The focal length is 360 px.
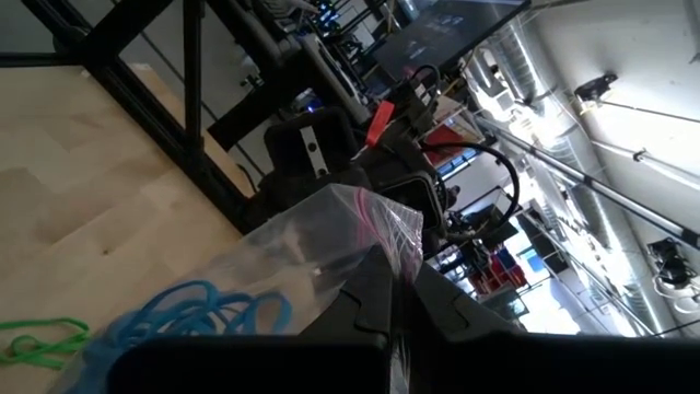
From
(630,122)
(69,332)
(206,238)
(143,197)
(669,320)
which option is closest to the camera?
(69,332)

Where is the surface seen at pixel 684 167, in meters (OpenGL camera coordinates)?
(3.110, 0.287, -3.311)

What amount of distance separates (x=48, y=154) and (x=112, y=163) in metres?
0.08

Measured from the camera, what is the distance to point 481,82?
528.2 cm

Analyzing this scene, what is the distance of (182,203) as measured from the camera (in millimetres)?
571

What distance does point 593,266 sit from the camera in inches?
198.52

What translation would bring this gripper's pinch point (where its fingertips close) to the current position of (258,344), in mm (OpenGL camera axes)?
(-20, 4, 74)

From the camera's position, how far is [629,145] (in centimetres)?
386.4

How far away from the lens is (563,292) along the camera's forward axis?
4918 mm

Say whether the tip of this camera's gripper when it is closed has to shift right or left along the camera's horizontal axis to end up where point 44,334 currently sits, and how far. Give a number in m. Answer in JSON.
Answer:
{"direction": "left", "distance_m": 0.282}

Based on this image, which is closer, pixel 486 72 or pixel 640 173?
pixel 640 173

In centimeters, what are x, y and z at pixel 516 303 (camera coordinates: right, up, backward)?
(204.0, -131.5, -442.4)

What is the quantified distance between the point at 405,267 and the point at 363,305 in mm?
22

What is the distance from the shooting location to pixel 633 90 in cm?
345.5

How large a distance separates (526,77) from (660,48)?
1.98 m

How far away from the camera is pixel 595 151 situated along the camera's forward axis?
179.04 inches

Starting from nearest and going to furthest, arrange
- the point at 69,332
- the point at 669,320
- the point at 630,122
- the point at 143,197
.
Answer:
the point at 69,332
the point at 143,197
the point at 630,122
the point at 669,320

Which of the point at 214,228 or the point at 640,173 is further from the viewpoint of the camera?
the point at 640,173

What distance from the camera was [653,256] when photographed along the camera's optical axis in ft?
13.46

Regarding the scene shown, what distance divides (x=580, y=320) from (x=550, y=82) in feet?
10.57

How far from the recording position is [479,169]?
4.72 meters

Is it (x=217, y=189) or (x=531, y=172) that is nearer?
(x=217, y=189)

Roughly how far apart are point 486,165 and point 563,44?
1.64 meters

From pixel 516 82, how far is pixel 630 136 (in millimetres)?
1630

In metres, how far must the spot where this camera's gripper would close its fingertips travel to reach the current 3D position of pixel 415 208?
0.19

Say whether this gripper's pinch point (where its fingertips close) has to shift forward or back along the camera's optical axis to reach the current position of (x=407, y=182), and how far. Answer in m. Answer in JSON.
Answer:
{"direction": "forward", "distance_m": 0.184}

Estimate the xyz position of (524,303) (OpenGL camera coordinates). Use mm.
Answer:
(2184, -1344, -4521)
